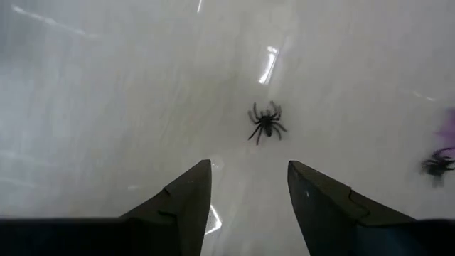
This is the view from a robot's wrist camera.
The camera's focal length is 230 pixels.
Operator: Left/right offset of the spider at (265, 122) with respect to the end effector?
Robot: 17 mm right
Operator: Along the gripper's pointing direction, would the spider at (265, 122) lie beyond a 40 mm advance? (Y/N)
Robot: Y
